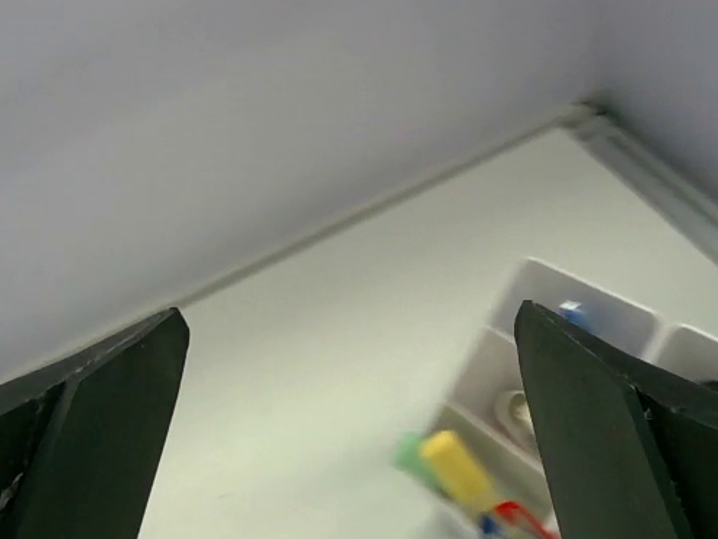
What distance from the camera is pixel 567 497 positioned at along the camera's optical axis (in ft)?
0.38

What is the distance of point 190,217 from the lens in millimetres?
638

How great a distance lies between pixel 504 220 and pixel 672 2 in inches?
9.50

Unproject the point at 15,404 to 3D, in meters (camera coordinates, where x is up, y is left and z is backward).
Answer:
(-0.020, 0.052, -0.088)

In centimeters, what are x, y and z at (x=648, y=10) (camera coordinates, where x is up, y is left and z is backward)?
(24.0, -26.9, -51.6)

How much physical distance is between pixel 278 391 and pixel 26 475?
45.9cm

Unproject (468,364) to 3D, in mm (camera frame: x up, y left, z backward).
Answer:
(-60, -69, -367)

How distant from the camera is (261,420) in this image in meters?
0.52

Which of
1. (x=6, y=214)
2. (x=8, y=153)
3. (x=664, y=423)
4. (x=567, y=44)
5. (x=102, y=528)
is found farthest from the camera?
(x=567, y=44)

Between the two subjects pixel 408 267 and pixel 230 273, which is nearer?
pixel 408 267

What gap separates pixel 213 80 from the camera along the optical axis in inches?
21.44

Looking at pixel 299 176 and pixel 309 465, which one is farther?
pixel 299 176

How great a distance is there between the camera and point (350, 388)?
1.675 ft

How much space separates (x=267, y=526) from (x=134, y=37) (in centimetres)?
42.5

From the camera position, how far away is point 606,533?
9.6 centimetres

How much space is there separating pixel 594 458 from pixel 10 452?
0.301ft

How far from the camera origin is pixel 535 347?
0.14 m

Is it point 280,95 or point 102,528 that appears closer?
point 102,528

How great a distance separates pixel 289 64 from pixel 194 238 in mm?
227

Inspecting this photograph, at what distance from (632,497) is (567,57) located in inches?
25.12

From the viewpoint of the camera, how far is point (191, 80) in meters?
0.54

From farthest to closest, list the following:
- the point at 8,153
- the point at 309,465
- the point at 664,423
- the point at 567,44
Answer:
1. the point at 567,44
2. the point at 8,153
3. the point at 309,465
4. the point at 664,423

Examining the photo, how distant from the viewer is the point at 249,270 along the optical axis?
66.6 cm
